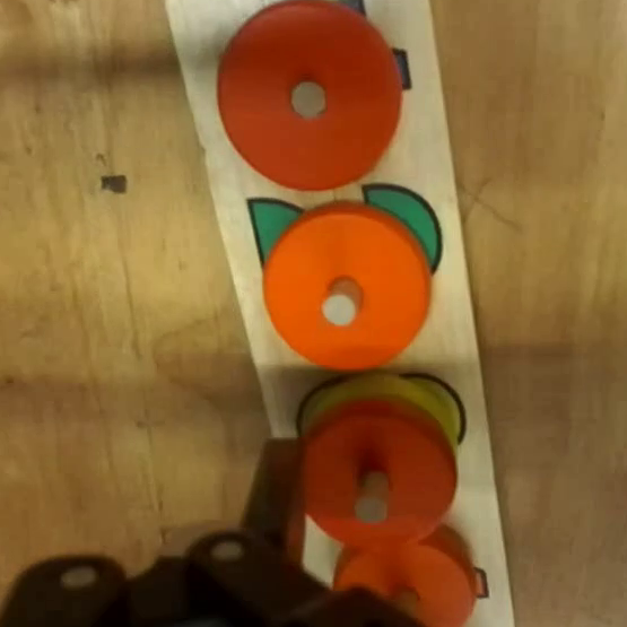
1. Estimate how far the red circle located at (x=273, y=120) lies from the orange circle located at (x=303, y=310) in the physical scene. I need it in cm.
roughly 4.0 centimetres
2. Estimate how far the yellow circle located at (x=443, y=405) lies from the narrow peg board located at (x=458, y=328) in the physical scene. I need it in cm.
roughly 1.9 centimetres
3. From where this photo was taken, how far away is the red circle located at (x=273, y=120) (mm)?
roughly 163 millimetres
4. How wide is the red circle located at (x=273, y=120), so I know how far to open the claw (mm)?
roughly 36 millimetres
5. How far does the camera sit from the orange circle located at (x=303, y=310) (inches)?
roughly 7.0 inches
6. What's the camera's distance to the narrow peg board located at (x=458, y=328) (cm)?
roughly 19.7 centimetres
